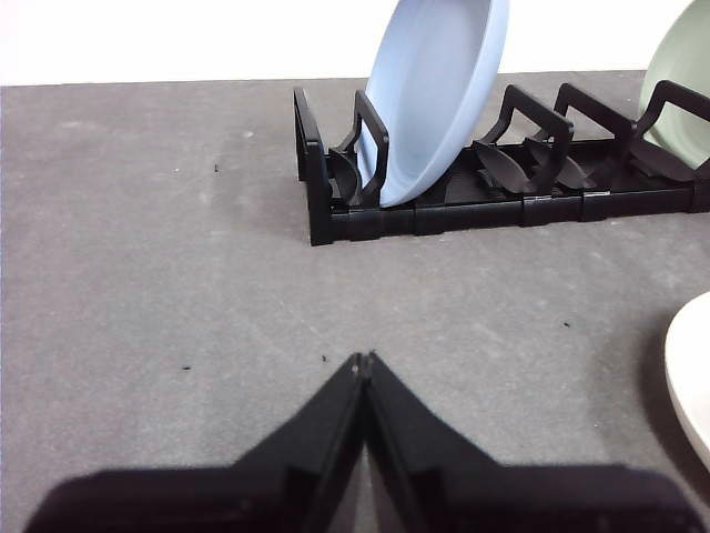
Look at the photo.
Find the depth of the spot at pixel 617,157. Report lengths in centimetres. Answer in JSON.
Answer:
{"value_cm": 39.3}
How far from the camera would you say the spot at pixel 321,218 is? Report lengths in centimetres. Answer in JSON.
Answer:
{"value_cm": 35.5}
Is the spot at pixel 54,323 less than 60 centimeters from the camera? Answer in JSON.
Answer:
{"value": true}
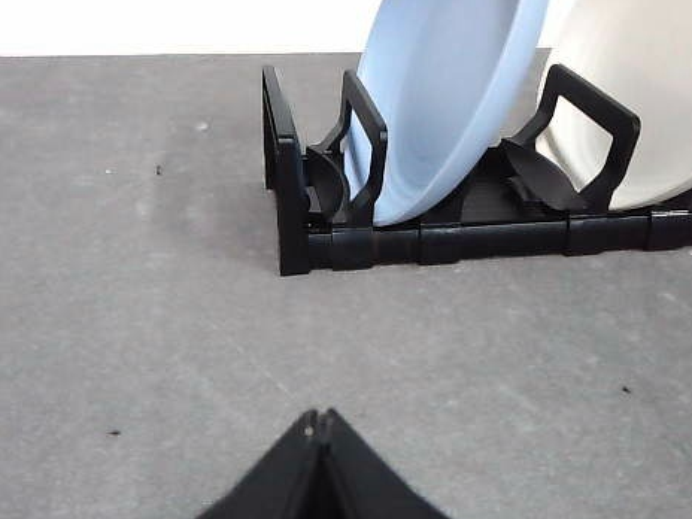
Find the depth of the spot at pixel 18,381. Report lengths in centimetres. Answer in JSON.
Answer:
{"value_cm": 28.8}
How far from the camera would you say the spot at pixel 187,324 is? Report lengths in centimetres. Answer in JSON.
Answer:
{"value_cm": 32.6}
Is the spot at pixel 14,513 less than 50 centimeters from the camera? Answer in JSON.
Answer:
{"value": true}
